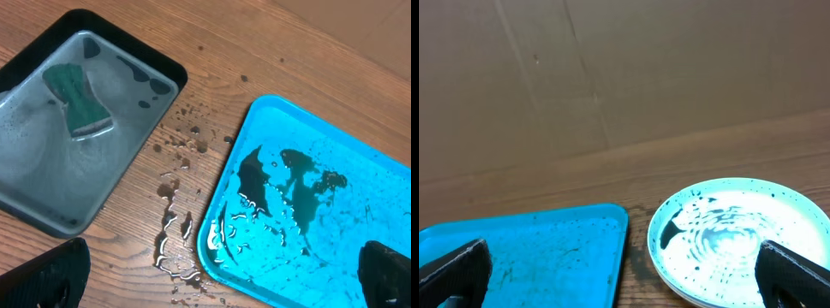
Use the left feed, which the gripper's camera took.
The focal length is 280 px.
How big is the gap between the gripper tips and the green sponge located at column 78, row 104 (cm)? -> 32 cm.
